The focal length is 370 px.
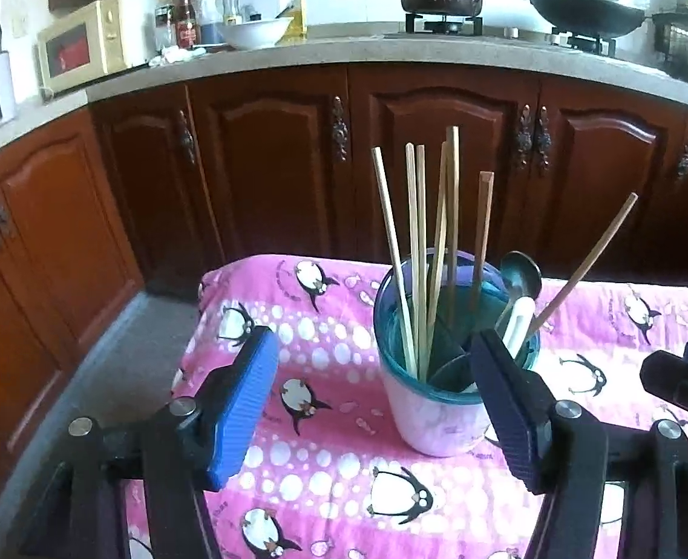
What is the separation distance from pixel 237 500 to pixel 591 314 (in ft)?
1.283

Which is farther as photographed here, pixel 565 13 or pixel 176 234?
pixel 176 234

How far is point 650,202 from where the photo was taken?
0.664 metres

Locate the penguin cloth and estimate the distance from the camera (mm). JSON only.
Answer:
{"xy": [318, 486], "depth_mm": 272}

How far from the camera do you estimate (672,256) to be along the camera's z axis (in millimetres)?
723

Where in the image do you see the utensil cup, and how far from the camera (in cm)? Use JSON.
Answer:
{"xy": [439, 395], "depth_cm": 21.3}

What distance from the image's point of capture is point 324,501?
0.261 metres

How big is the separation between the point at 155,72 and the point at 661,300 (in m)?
1.074

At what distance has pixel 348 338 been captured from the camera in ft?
1.252

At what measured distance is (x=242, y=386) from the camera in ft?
0.311

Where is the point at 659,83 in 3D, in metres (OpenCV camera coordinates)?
(0.652, -0.395, 0.482)

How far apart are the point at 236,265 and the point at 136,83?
689 mm

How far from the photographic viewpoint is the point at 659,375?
0.343 feet

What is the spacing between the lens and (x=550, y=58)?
0.538 meters

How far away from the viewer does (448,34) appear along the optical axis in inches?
29.41

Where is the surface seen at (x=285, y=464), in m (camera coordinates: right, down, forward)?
(-0.052, 0.159, 0.289)

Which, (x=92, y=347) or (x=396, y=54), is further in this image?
(x=92, y=347)

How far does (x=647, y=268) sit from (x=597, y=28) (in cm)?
65.7

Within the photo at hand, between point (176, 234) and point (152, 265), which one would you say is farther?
point (152, 265)
